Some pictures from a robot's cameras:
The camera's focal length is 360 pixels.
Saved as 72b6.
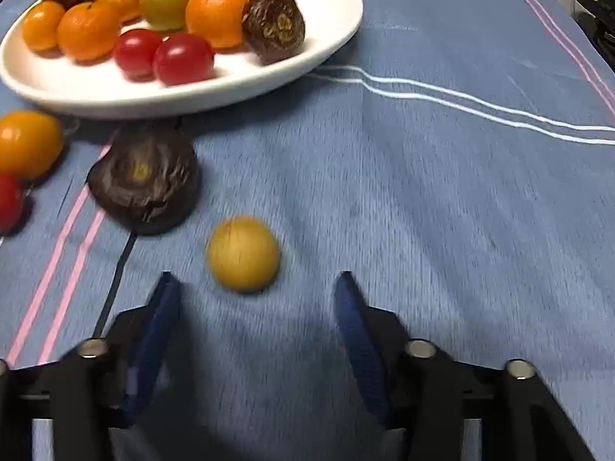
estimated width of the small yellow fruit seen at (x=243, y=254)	2.6 cm
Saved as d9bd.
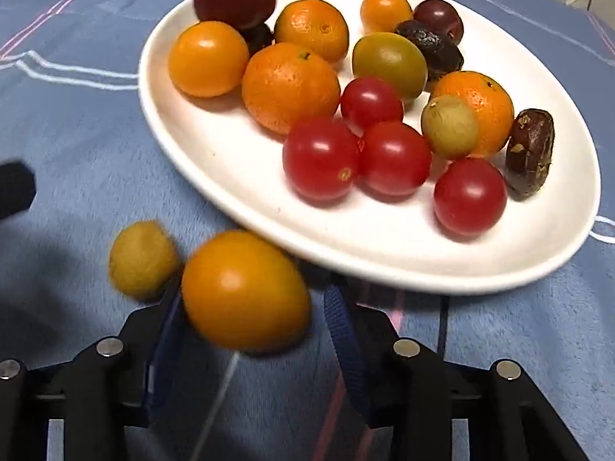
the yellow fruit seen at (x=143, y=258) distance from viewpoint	11.2 cm
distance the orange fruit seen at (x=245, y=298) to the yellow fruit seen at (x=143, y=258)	3.8 cm
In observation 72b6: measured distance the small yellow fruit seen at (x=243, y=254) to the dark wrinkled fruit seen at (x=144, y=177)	5.0 cm
